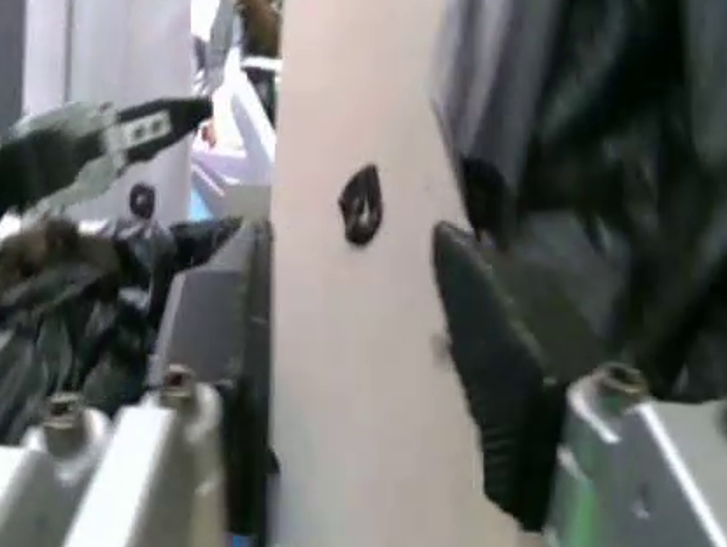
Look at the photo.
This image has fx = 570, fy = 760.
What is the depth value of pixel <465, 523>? ~52 cm
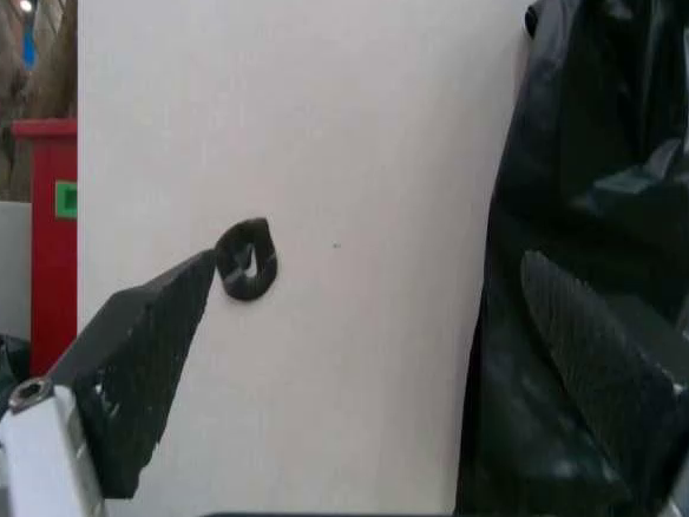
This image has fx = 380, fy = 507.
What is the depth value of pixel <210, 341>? ~40 cm
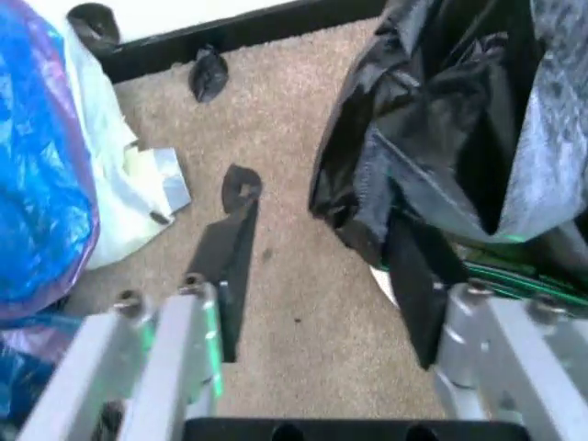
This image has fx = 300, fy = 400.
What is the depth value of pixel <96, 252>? ~37 cm
